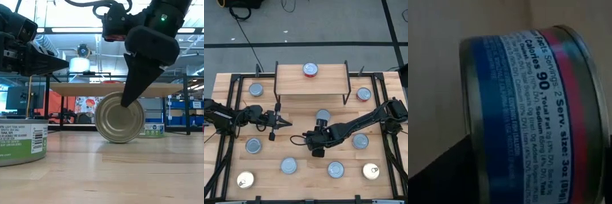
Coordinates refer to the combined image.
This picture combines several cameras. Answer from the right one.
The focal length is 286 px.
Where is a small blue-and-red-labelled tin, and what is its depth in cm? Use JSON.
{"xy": [532, 131], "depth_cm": 8.5}
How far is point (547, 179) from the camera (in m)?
0.087
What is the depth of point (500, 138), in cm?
8.4
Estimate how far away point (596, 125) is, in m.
0.088
